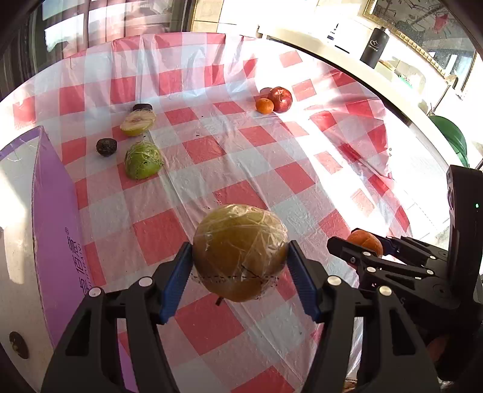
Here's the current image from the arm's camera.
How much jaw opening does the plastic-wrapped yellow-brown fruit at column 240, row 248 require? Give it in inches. 2.1
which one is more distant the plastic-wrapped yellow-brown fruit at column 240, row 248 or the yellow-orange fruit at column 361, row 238 yellow-orange fruit
